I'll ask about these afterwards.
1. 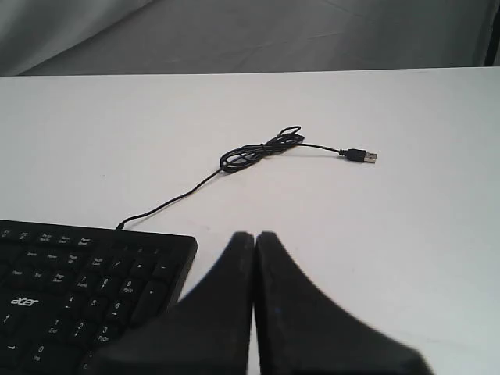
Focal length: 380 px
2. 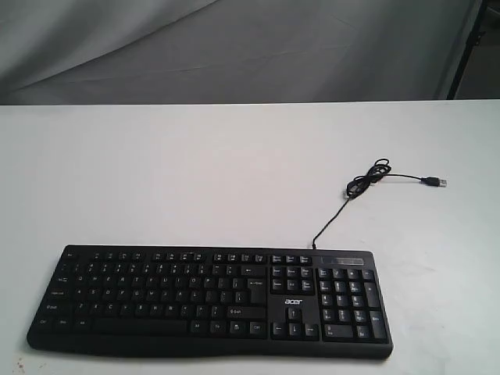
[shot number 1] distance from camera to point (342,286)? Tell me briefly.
Close to 30.8 cm.
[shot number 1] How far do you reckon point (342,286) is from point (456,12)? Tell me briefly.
Best guess: 86.5 cm.
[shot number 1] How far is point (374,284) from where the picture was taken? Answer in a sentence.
It's about 30.7 cm away.
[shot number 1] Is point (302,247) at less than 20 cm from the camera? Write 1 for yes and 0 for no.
0
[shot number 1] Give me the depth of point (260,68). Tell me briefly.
Close to 108.6 cm.
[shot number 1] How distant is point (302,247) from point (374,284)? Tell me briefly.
About 6.8 cm.
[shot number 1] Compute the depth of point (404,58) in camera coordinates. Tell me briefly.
About 100.1 cm from the camera.
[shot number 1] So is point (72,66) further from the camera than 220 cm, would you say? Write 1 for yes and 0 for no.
0
